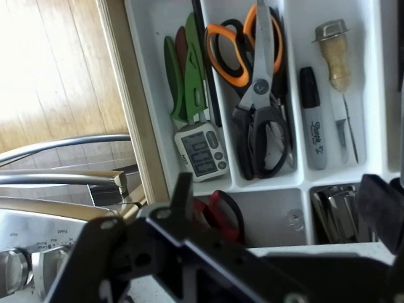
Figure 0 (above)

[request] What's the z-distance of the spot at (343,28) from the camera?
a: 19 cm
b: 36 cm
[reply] b
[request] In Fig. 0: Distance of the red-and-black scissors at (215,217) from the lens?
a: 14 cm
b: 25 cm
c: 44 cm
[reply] c
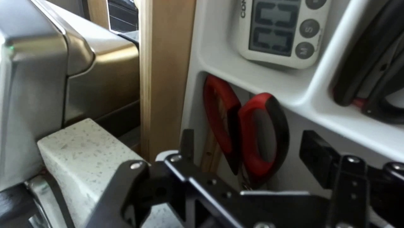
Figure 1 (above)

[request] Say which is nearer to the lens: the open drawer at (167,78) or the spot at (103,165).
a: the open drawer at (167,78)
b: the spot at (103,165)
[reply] b
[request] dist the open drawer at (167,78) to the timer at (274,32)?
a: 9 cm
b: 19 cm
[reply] a
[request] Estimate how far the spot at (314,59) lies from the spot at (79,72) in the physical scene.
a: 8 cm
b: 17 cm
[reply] b
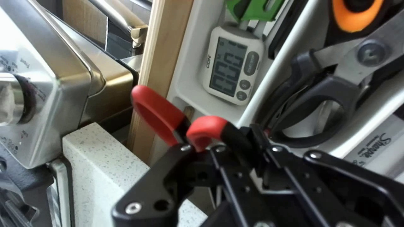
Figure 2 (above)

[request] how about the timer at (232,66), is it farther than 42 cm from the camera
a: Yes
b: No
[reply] b
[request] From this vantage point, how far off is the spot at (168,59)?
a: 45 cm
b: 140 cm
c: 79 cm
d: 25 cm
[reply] d
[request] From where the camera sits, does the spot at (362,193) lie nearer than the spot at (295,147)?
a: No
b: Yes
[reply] b
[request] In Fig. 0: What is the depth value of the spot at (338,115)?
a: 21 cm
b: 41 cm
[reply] b
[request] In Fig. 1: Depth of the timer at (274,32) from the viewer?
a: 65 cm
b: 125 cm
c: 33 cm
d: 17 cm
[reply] d
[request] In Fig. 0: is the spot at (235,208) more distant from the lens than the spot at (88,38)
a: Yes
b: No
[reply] b
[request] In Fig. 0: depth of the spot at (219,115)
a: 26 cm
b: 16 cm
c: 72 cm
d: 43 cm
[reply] d
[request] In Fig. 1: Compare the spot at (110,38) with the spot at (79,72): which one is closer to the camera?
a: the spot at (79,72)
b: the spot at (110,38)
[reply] a
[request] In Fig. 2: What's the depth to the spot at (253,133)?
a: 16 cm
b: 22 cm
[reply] a
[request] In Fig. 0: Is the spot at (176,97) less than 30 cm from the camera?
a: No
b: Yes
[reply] a
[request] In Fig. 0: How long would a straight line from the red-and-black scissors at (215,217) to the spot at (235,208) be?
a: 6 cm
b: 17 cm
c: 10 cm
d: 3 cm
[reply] d
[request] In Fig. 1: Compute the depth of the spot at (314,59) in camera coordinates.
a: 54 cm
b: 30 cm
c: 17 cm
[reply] c
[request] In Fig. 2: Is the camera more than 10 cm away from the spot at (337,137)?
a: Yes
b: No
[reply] a
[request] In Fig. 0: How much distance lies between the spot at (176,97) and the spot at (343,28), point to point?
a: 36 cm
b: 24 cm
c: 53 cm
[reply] b
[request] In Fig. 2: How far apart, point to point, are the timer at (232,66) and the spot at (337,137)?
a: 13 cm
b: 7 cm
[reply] a
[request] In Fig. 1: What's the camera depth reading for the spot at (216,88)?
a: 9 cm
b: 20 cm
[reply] b
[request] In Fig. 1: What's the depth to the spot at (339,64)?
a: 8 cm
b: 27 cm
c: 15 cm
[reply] c
